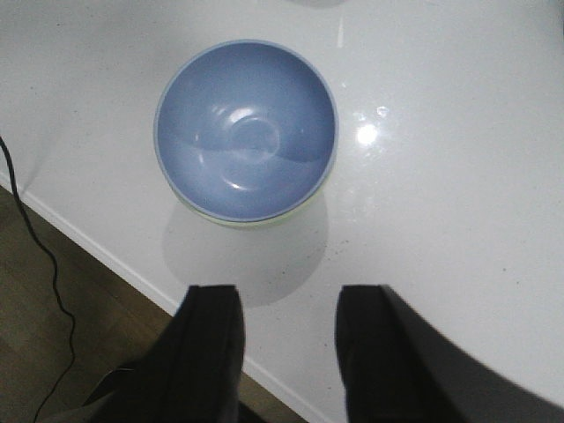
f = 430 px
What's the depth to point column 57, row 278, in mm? In camera coordinates, point column 57, row 278 has a depth of 1227 millimeters.
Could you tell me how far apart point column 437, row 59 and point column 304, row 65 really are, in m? As the crow flies, point column 437, row 59 to point column 304, row 65 is 0.172 meters.
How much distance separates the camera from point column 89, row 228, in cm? Along the camera's viewing axis, point column 89, row 228 is 37.9 centimeters out.
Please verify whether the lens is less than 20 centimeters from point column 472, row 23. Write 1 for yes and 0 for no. 0
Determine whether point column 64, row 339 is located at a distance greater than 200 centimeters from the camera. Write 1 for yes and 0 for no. 0
